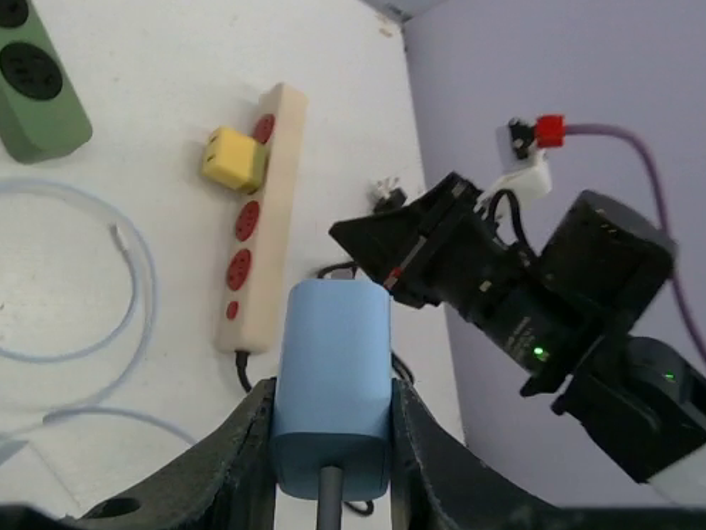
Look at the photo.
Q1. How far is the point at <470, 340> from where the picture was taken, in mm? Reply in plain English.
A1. The depth of the point at <470, 340> is 803 millimetres.

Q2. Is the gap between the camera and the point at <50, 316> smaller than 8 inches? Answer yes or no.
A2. No

